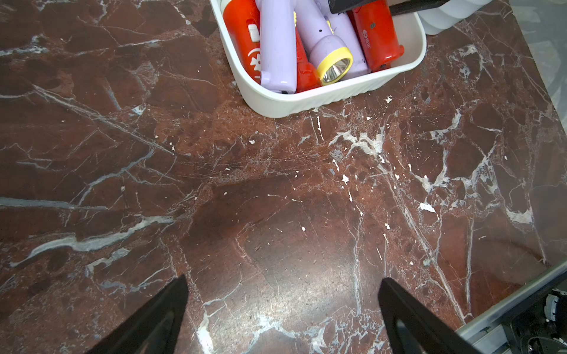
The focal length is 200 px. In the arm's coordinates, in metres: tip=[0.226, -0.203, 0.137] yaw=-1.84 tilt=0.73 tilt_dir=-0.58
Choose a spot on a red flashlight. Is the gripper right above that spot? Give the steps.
Red flashlight: pixel (382, 49)
Spot straight below the gripper: (251, 251)
Offset right in the image ≈ 0.141 m
Offset up in the image ≈ 0.216 m
Image right, in the arm's axes = (cos(yaw), sin(yaw)) = (cos(-1.84), sin(-1.84)) = (-0.266, -0.964)
Image up, in the arm's axes = (-sin(yaw), cos(yaw)) = (0.964, -0.266)
Move = offset right * image right + offset up * image up = 0.141 * (-0.266, -0.964) + 0.216 * (0.964, -0.266) = (0.171, -0.193) m
Target = tip + move = (0.226, -0.203) + (0.171, -0.193) = (0.397, -0.396) m
Length of the move = sqrt(0.171^2 + (-0.193)^2) = 0.258 m
Lined up (within 0.02 m)? 0.258 >= 0.02, so no
